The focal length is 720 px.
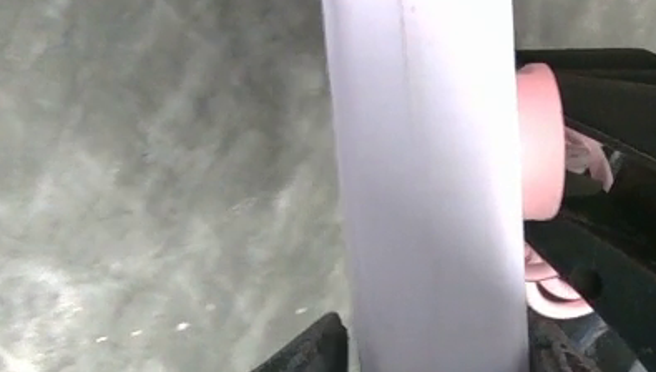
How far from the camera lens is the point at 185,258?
0.256 m

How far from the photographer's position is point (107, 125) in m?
0.232

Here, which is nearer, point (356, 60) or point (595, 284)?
point (356, 60)

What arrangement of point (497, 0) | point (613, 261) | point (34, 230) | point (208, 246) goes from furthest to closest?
point (208, 246) → point (34, 230) → point (613, 261) → point (497, 0)

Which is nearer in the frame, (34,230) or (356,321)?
(356,321)

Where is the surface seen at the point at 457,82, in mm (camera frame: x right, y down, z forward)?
(21, -16, 113)

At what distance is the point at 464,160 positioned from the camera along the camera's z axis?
0.376ft

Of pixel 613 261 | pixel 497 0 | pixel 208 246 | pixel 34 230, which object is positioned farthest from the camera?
pixel 208 246

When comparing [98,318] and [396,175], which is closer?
[396,175]

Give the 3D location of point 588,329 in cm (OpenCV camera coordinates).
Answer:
(13.5, 7.4, 35.3)

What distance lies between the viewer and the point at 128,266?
0.248 meters

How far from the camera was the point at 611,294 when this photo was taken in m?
0.163

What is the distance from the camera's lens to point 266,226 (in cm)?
26.5

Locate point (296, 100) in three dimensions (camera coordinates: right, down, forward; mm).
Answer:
(-9, -29, 255)

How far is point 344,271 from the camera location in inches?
11.18

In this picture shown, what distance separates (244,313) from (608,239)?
147mm

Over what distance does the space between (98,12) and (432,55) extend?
0.138 meters

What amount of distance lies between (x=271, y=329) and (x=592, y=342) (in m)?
0.180

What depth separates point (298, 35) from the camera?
249 mm

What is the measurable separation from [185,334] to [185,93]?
8.5 cm

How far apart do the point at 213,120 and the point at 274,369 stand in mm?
145

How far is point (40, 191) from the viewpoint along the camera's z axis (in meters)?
0.231

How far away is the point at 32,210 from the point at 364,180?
0.146 metres
